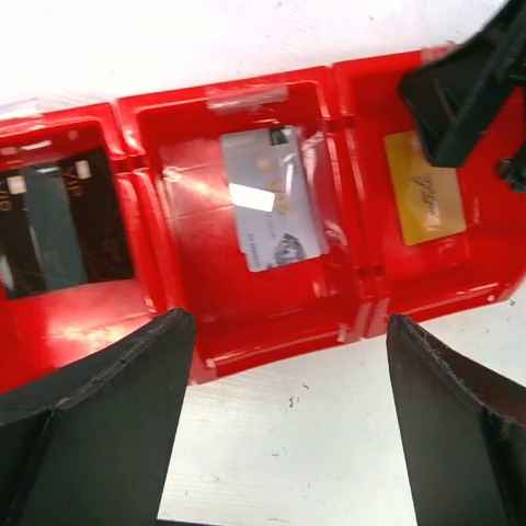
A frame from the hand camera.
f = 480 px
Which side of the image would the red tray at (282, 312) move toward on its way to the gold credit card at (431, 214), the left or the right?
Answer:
Right
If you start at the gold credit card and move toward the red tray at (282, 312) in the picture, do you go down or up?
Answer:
Down
